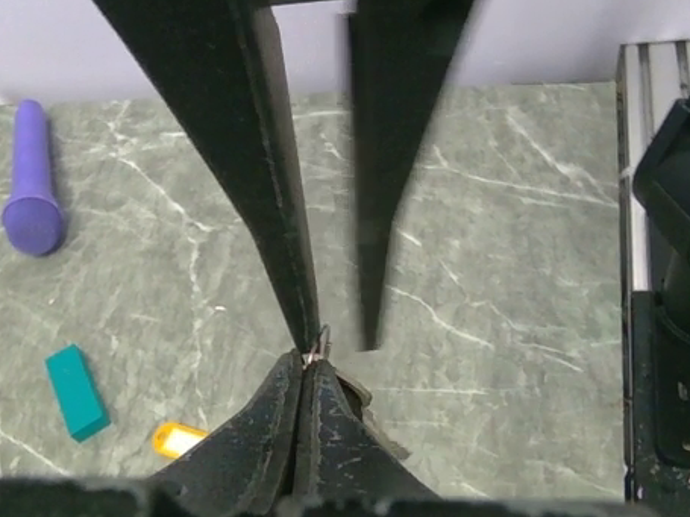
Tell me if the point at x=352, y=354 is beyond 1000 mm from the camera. no
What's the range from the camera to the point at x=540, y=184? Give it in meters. approx. 0.508 m
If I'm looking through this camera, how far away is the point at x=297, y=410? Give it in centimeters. approx. 10.9 cm
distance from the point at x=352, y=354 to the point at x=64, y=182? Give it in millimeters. approx. 366 mm
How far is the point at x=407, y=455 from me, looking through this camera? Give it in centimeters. approx. 38.6 cm
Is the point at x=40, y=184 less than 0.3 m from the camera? no
